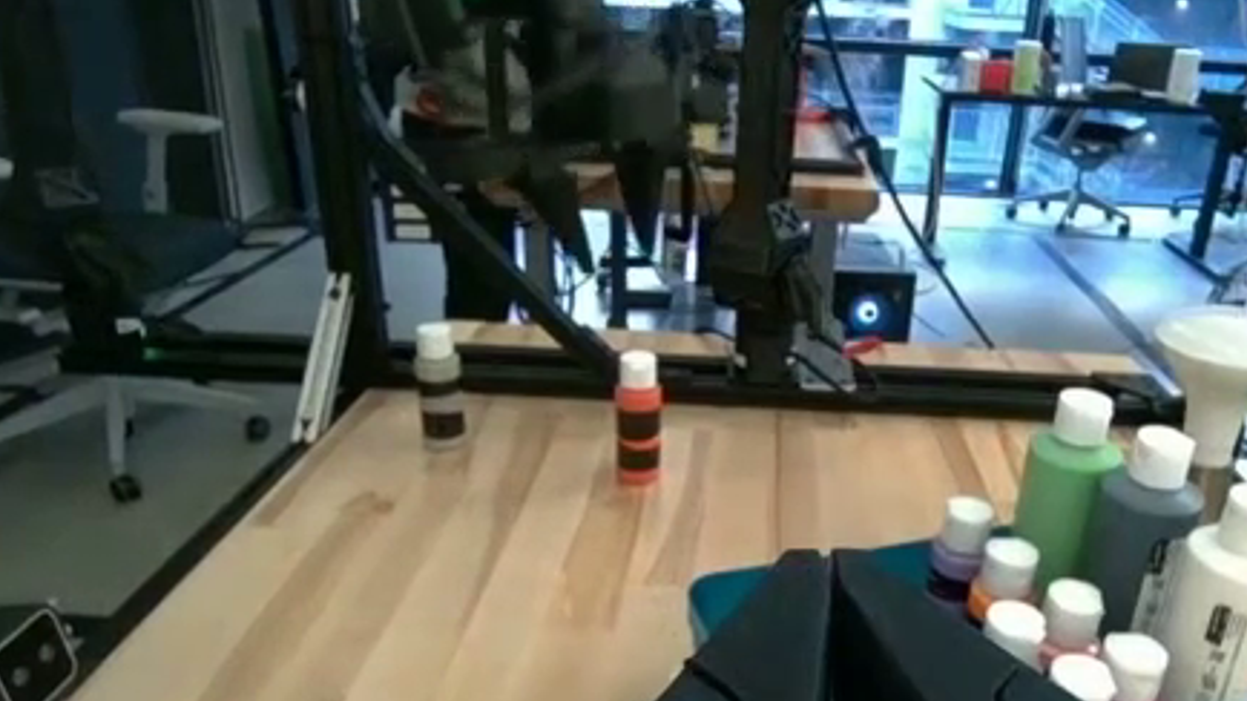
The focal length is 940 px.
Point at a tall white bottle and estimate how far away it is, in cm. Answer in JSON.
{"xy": [1225, 619], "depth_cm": 39.8}
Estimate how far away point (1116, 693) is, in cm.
38.4
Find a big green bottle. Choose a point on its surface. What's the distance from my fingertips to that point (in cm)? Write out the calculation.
Where the fingertips would meet: pixel (846, 601), depth ≈ 10.9 cm
Big green bottle: pixel (1070, 458), depth ≈ 48.2 cm
Forward = object depth - fingertip depth = 48.2 - 10.9 = 37.3 cm
Right of the fingertips ≈ 15.2 cm
Down from the fingertips ≈ -1.0 cm
Straight-line distance = √(forward² + right² + down²) = √(37.3² + 15.2² + (-1.0)²) = 40.3 cm
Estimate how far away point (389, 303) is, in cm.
83.3
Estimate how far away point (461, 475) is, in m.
0.714
